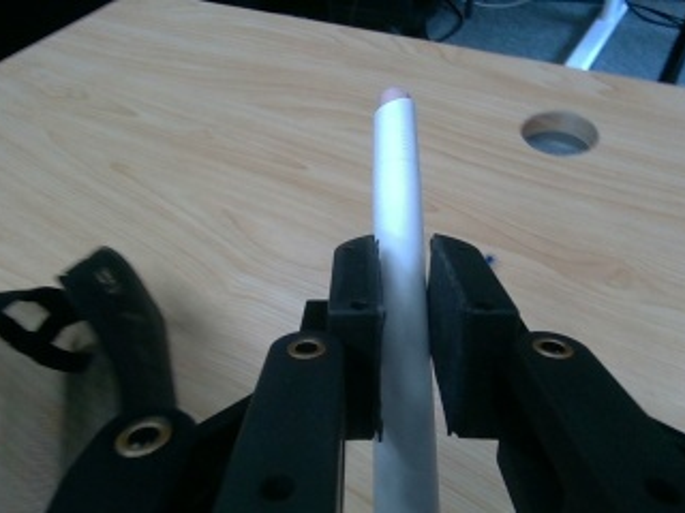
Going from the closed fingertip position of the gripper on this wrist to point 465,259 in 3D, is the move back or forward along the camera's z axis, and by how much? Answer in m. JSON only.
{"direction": "back", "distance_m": 0.021}

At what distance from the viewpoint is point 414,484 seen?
8.4cm

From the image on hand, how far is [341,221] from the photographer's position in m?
0.286

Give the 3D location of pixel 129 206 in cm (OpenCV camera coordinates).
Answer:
(-14.6, -3.4, 32.2)

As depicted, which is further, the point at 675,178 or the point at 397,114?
the point at 675,178

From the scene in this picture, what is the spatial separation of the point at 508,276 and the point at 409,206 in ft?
0.463

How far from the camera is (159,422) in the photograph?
6.2cm

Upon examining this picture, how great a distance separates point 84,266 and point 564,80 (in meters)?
0.345

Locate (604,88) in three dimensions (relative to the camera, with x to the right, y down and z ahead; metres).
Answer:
(0.193, -0.124, 0.335)

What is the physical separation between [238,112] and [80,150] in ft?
0.424

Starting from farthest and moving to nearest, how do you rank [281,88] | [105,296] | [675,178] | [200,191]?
[281,88] → [200,191] → [675,178] → [105,296]

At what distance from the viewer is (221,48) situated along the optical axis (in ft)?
1.504

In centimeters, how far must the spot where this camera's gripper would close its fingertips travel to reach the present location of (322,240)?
16.8

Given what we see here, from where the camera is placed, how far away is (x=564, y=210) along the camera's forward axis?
266mm

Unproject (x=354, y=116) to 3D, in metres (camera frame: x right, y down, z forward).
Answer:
(0.009, -0.107, 0.354)

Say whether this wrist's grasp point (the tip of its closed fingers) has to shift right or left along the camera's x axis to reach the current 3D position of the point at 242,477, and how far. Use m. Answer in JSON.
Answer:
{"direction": "left", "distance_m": 0.023}

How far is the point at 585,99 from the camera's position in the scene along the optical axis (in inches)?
12.99

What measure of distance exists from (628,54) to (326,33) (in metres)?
1.339

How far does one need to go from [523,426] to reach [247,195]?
26.9cm

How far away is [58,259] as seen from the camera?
29.8 cm

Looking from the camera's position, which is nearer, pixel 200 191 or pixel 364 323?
pixel 364 323

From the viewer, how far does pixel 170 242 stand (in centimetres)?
29.4

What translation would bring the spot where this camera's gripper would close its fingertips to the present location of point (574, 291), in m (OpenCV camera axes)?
(0.105, 0.012, 0.119)

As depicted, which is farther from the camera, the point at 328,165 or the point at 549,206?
the point at 328,165

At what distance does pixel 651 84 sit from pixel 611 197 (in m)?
0.131

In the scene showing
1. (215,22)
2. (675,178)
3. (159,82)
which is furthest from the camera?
(215,22)

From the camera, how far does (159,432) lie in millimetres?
61
